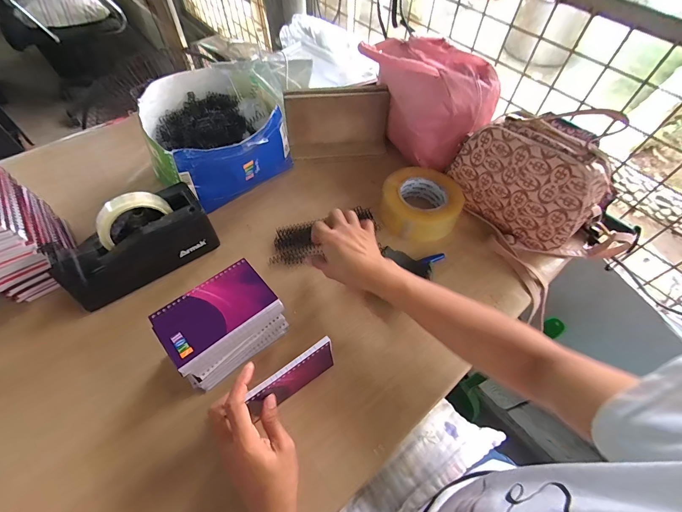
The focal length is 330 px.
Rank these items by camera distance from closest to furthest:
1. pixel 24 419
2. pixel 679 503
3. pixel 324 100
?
pixel 679 503
pixel 24 419
pixel 324 100

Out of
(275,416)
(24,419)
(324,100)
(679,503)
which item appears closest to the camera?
(679,503)

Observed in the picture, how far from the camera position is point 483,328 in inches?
14.19

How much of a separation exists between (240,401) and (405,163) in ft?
1.765

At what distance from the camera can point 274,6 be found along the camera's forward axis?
904 millimetres

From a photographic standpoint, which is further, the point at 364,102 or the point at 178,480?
the point at 364,102

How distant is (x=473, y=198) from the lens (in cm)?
57.8

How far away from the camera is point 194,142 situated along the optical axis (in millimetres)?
551

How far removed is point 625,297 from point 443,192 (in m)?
0.449

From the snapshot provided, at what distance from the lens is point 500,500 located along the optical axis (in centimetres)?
25.9

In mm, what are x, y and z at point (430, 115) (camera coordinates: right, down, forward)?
(152, -237, 552)

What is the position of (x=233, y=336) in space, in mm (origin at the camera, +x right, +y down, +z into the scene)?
(-124, 93, 376)

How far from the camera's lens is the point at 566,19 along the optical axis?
1.685 ft

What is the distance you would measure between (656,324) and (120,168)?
1110 mm

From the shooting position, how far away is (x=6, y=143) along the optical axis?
1718 mm

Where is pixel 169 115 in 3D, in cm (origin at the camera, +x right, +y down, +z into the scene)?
(-31.4, -25.7, 59.6)

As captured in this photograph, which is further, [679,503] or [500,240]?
[500,240]

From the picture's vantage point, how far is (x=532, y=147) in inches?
18.24

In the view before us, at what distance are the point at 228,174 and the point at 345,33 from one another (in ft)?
1.891

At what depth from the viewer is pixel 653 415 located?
22.4cm

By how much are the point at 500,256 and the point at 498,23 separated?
1.345 ft

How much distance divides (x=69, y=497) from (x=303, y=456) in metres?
0.260

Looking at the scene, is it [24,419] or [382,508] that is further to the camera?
[382,508]
